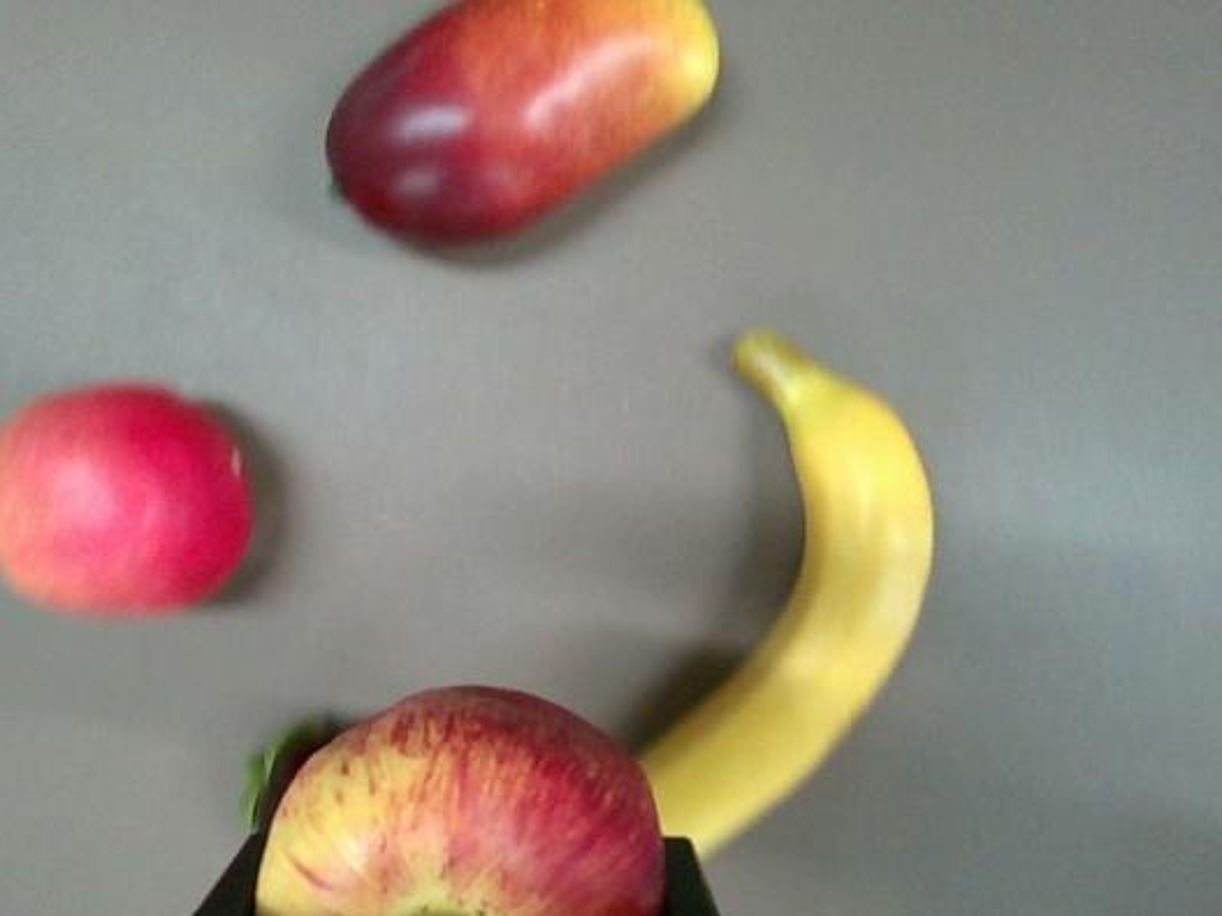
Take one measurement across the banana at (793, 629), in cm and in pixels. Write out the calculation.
Real size ≈ 14.9 cm
Edge pixels: (749, 825), (850, 381)
Size in pixels = √((850 - 749)² + (825 - 381)²) = 455 px
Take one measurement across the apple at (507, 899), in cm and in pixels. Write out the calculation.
Real size ≈ 5.8 cm
Edge pixels: (258, 899), (662, 899)
Size in pixels = 662 - 258 = 404 px
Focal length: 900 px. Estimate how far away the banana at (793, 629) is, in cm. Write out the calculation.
Depth = focal length × real size / size in pixels = 900 × 14.9 / 455 = 29.5 cm
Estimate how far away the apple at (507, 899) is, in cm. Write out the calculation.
Depth = focal length × real size / size in pixels = 900 × 5.8 / 404 = 12.9 cm
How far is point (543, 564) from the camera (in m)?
0.32
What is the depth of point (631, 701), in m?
0.33
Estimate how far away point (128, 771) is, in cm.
33.5
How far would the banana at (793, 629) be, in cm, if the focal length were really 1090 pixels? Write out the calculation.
Depth = focal length × real size / size in pixels = 1090 × 14.9 / 455 = 35.7 cm
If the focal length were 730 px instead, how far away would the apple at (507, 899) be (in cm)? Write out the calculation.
Depth = focal length × real size / size in pixels = 730 × 5.8 / 404 = 10.5 cm
